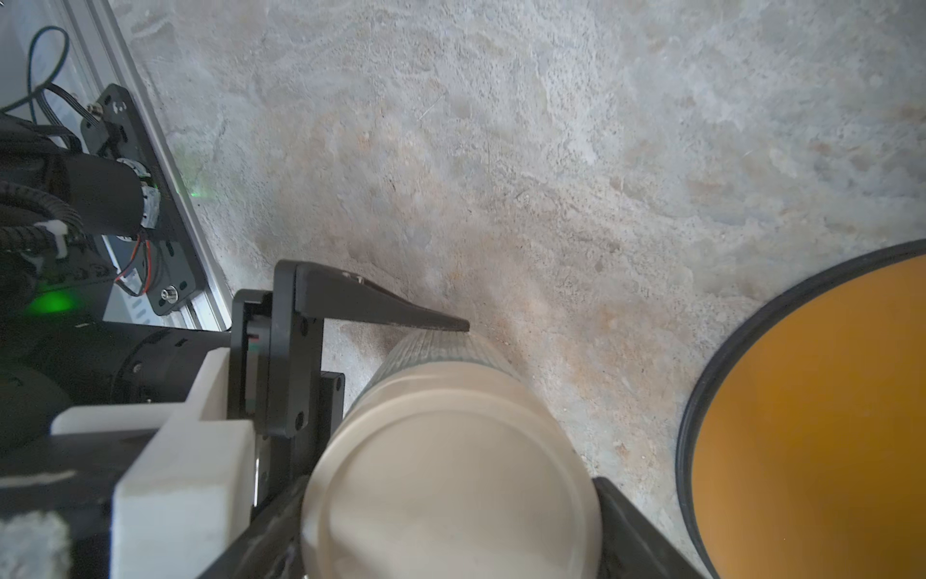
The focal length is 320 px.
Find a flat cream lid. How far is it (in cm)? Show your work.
Position in the image: (452, 481)
Edge pixels: (315, 470), (584, 470)
Span in the image = 584 - 315 = 269 px
True span: about 7.1 cm
Distance = focal length * true span / span in the image = 320 * 7.1 / 269 = 8.4 cm
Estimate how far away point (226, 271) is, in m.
0.304
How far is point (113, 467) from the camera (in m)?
0.074
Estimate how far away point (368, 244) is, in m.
0.255
